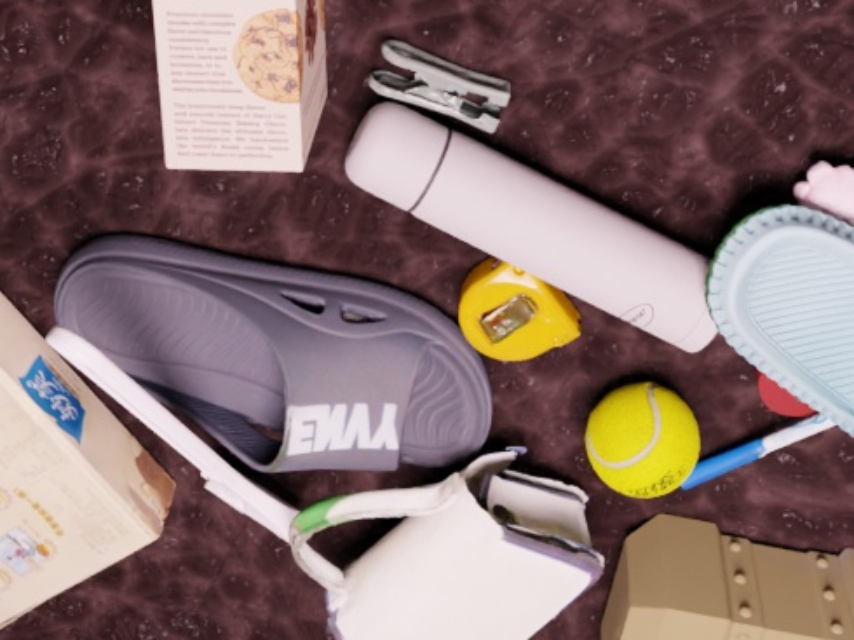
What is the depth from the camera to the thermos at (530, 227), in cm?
88.1
